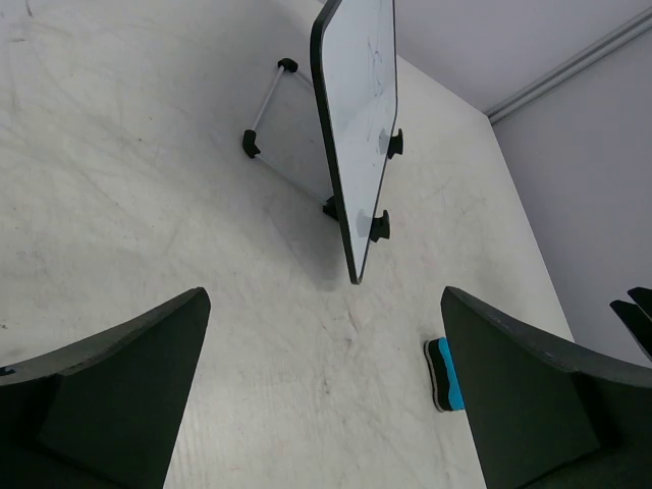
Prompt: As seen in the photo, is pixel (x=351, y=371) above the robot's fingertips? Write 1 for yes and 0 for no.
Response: 0

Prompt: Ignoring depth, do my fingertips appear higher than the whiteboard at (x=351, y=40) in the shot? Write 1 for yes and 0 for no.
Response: 0

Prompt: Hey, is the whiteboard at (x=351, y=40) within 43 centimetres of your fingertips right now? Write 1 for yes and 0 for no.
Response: 1

